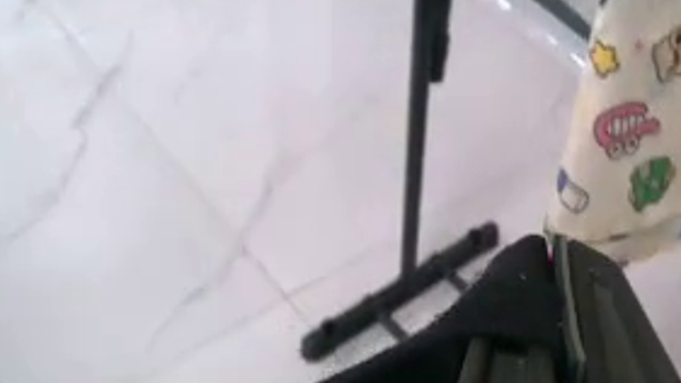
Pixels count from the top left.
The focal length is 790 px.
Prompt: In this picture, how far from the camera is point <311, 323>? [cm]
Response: 126.7

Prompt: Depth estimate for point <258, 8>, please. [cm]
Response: 180.3

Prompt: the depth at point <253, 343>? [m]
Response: 1.245

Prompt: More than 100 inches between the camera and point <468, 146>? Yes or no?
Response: No

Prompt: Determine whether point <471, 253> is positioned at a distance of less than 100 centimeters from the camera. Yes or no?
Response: No

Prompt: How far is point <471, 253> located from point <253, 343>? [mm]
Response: 390

